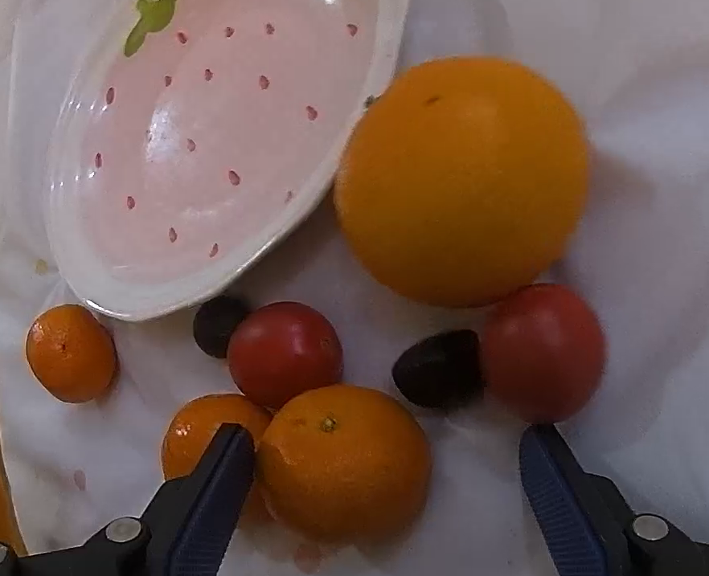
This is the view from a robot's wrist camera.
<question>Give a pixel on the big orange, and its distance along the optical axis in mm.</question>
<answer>(458, 180), 93mm</answer>
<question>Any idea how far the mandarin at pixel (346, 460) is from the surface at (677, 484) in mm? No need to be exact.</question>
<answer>Somewhere around 74mm.</answer>
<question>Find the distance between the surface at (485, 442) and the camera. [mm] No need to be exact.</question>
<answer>Estimated at 115mm.</answer>
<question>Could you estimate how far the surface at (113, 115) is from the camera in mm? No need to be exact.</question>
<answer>Roughly 230mm from the viewpoint.</answer>
